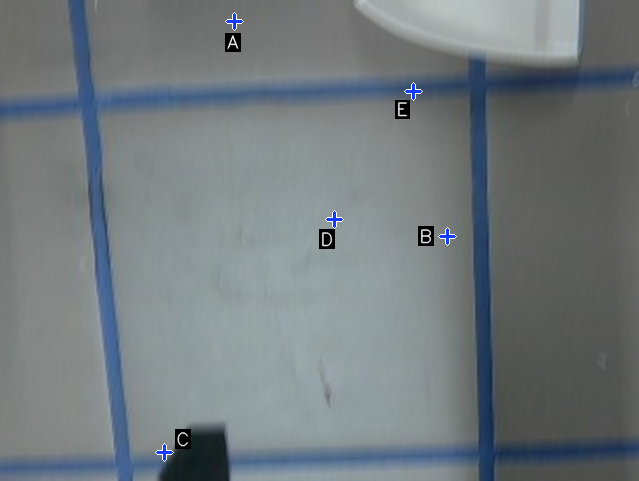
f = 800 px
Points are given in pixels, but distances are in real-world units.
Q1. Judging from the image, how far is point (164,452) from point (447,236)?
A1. It's about 9.3 inches.

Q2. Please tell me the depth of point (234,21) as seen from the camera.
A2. Somewhere near 19.3 inches.

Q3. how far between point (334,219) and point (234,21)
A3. Around 5.3 inches.

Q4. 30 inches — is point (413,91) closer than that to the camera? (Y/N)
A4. Y.

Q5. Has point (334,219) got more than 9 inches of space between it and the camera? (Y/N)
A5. Y.

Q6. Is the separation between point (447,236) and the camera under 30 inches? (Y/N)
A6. Y.

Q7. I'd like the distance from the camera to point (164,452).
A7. Depth: 21.3 inches.

